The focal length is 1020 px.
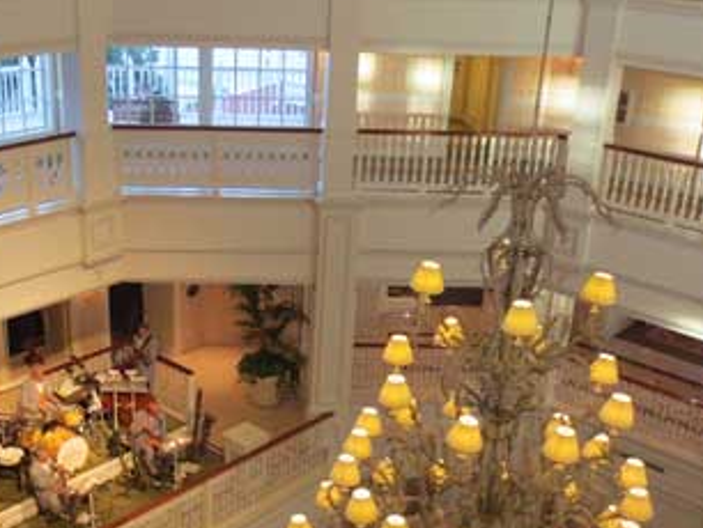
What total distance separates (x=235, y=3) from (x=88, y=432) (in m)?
4.91

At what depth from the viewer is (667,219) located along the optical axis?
10.7 meters

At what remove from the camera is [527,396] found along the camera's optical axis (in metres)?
5.70

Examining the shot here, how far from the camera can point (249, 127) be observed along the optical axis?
1099 centimetres

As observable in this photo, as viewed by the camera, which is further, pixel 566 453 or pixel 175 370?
pixel 175 370

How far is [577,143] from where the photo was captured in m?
11.1

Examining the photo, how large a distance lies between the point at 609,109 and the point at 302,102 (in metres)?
3.52

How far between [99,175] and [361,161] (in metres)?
2.81

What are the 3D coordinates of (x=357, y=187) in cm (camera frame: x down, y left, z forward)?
(-83, -5, 1114)

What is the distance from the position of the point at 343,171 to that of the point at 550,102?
3620mm

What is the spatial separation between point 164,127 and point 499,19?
3615 mm

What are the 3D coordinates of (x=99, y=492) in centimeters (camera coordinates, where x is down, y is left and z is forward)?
(241, 265, 1049)

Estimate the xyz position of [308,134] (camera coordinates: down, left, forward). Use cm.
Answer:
(-136, 46, 1076)

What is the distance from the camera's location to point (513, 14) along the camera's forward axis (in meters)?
10.8

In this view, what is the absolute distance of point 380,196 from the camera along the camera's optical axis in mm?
11184

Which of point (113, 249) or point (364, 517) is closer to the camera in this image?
point (364, 517)

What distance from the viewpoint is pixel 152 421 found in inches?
419

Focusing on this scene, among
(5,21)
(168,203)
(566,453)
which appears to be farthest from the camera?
(168,203)

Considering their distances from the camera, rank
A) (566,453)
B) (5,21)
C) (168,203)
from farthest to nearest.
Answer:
1. (168,203)
2. (5,21)
3. (566,453)

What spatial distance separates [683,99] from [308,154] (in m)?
5.18

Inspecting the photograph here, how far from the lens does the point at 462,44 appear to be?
1074cm

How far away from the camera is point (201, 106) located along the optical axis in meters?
12.0
